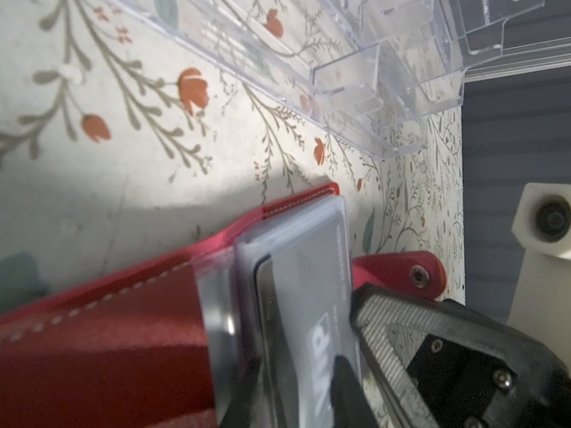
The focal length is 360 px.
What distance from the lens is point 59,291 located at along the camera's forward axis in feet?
0.232

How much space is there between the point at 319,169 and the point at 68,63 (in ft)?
0.366

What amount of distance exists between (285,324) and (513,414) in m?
0.098

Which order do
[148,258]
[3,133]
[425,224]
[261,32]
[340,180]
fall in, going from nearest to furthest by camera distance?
[3,133] → [148,258] → [261,32] → [340,180] → [425,224]

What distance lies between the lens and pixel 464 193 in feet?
2.277

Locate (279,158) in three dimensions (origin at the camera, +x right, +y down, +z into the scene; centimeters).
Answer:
(-0.2, -2.0, 13.5)

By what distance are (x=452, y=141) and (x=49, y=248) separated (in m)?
0.584

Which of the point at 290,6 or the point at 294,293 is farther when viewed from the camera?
the point at 290,6

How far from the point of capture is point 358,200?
0.676ft

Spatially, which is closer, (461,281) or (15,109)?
(15,109)

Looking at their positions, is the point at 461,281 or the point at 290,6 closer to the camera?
the point at 290,6

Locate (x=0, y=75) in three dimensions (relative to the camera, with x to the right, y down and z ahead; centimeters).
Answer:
(-4.9, -2.3, 6.2)

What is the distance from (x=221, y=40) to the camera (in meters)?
0.106

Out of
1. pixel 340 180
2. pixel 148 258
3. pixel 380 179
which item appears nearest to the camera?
pixel 148 258

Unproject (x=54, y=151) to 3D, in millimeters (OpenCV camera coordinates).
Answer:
(-45, -12, 70)

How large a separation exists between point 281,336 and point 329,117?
0.104 meters

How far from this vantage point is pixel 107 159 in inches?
3.10

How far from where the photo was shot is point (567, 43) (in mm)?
608

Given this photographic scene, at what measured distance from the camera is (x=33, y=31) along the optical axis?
6.5cm

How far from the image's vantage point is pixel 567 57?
24.30 inches

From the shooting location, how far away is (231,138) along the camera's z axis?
11.2 centimetres

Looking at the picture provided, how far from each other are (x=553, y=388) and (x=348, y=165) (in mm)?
121

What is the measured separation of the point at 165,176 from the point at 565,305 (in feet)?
0.555
